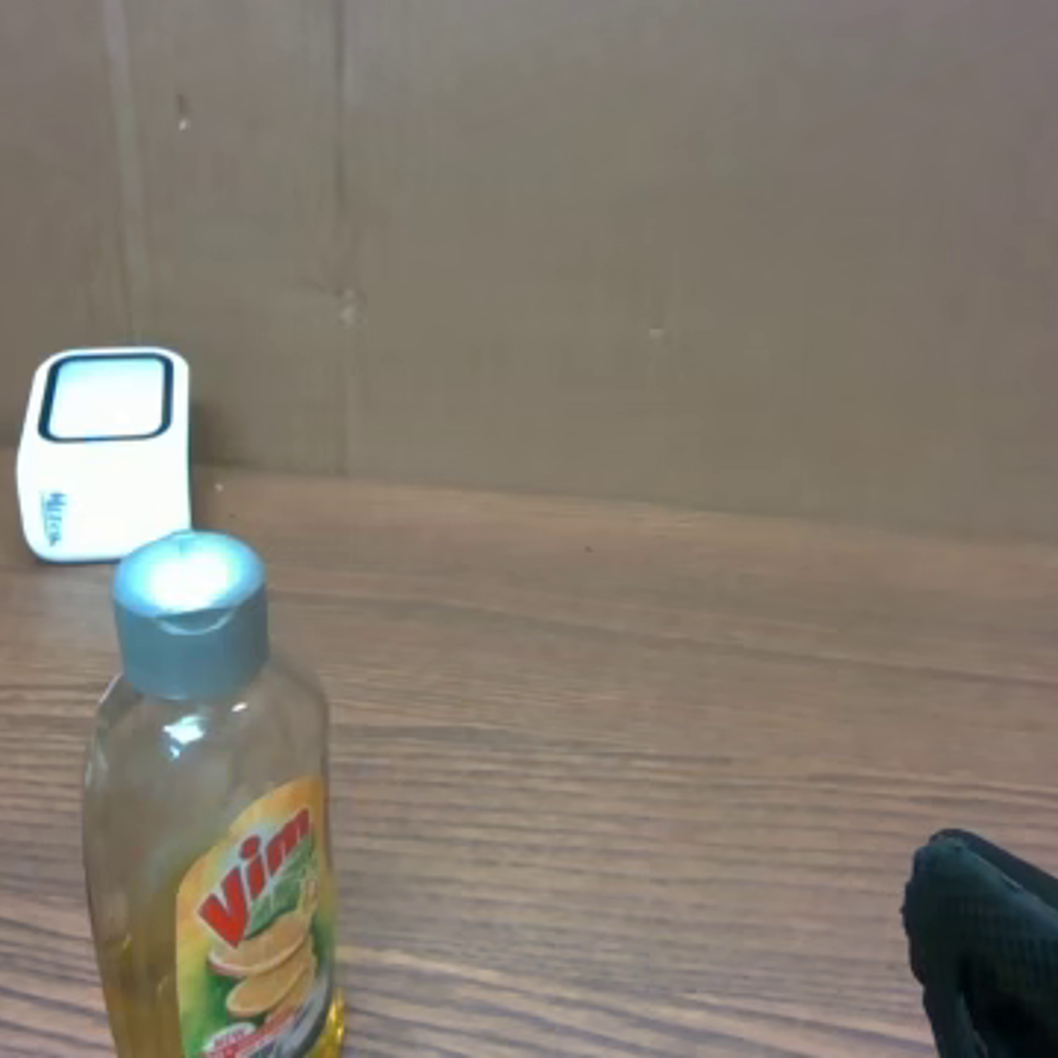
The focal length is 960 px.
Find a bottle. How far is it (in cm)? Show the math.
Location: (204, 780)
Edge pixels: (87, 802), (325, 791)
Size in pixels = √((325 − 87)² + (802 − 791)²) = 238 px
True size ≈ 5.2 cm
Distance from the camera = focal length × true size ÷ size in pixels = 960 × 5.2 ÷ 238 = 21.0 cm
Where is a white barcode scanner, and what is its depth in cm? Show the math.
Location: (104, 421)
Edge pixels: (19, 454), (186, 454)
Size in pixels = 186 − 19 = 167 px
True size ≈ 8.8 cm
Distance from the camera = focal length × true size ÷ size in pixels = 960 × 8.8 ÷ 167 = 50.6 cm
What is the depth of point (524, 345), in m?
0.598
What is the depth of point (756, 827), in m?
0.361
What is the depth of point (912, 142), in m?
0.514
